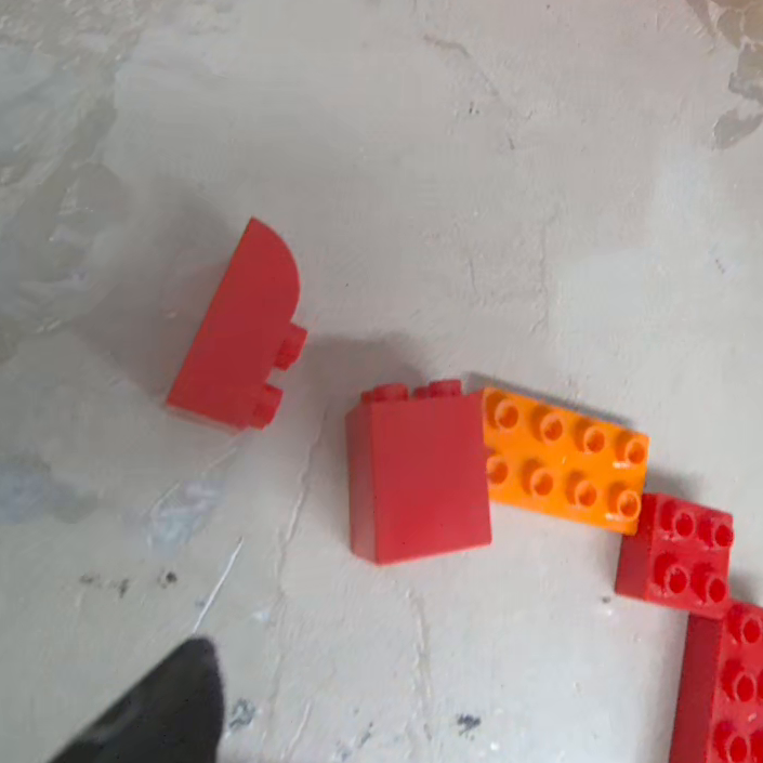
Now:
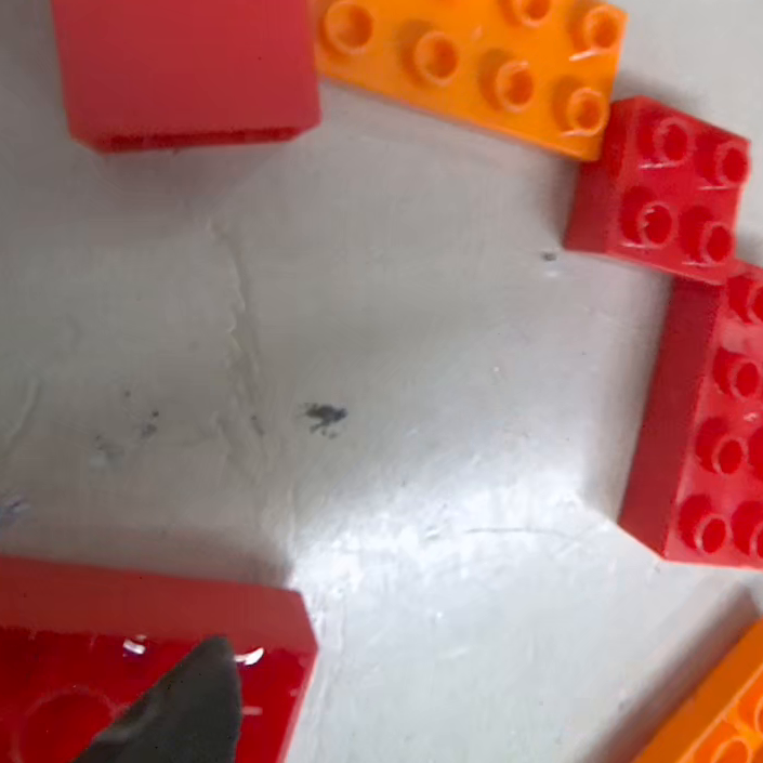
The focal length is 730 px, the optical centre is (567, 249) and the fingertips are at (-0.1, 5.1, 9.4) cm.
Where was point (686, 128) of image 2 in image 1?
[691, 514]
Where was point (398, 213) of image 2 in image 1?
[513, 577]
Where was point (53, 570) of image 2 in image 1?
out of view
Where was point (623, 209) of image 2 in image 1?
[655, 569]
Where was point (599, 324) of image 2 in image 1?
[641, 647]
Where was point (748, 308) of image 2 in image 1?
[741, 634]
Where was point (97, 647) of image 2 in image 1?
out of view
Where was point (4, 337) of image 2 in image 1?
[296, 674]
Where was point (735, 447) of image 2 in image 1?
[741, 742]
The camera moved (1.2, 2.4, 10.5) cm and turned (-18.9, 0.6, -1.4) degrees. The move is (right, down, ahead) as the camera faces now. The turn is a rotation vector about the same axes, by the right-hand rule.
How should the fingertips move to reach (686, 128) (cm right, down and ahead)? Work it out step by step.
In image 1: (691, 514)
Lens distortion: small, but non-square pixels can throw off triangulation
Estimated depth ≈ 15.0 cm
Right of the camera ≈ 2.5 cm
Down from the camera ≈ -2.3 cm
From the fingertips = (right, down, depth) - fingertips = (2.5, -2.3, 15.0) - (-0.1, 5.1, 9.4) = (2.6, -7.4, 5.6) cm
Between the fingers? no
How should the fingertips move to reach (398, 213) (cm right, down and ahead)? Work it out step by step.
In image 1: (513, 577)
Lens distortion: small
Corrected for the turn = (513, 577) rotated by (18.9, -0.6, 1.4) degrees = (506, 315)
Shift in x = 506 - 398 = 108 px
Pixels from centre = 506 - 567 = -61 px
Depth = (focal length · move right - pixels from centre · move ahead) / shift = (730 · 1.2 - (-61) · 10.5) / 108 = (876 - (-640.5)) / 108 = 1516.5 / 108 = 14.0 cm
Right of the camera = (x - centre x) · depth / focal length = (398 - 567) · 14.0 / 730 = -3.2 cm
Down from the camera = (y - centre y) · depth / focal length = (213 - 249) · 14.0 / 730 = -0.7 cm
From the fingertips = (right, down, depth) - fingertips = (-3.2, -0.7, 14.0) - (-0.1, 5.1, 9.4) = (-3.1, -5.8, 4.6) cm
Between the fingers? no
